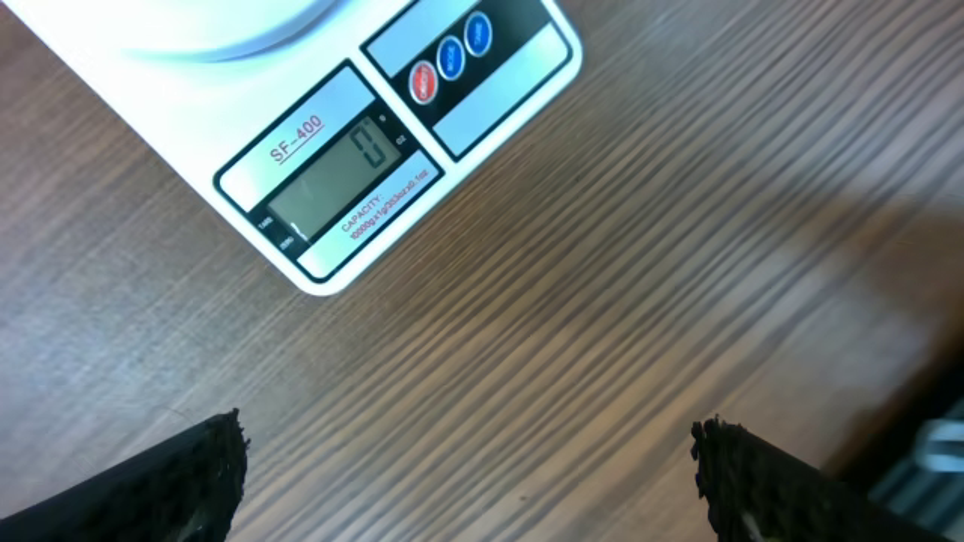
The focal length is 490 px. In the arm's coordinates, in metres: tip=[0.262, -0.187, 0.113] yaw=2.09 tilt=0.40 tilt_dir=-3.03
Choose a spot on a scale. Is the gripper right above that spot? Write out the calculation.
Scale: at (323, 107)
Where the gripper would land: (433, 322)
Offset right in the image ≈ -0.043 m
Offset up in the image ≈ 0.086 m
Image right, in the arm's axes = (cos(yaw), sin(yaw)) = (cos(2.09), sin(2.09)) = (-0.496, 0.868)
Image up, in the arm's axes = (-sin(yaw), cos(yaw)) = (-0.868, -0.496)
Move = offset right * image right + offset up * image up = -0.043 * (-0.496, 0.868) + 0.086 * (-0.868, -0.496) = (-0.053, -0.080) m
Goal = tip + move = (0.262, -0.187) + (-0.053, -0.080) = (0.209, -0.267) m
Distance to move = sqrt((-0.053)^2 + (-0.080)^2) = 0.096 m
Lined up (within 0.02 m)? 0.096 >= 0.02, so no
